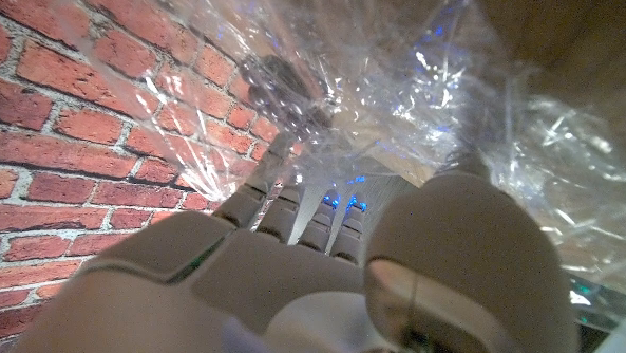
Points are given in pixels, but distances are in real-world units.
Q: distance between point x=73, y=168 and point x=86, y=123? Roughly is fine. 9cm
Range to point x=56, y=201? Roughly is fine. 49cm
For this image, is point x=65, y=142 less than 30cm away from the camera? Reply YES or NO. NO
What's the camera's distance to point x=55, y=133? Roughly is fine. 43cm
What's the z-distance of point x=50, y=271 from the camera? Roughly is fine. 55cm
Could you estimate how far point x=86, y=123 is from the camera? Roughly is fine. 46cm
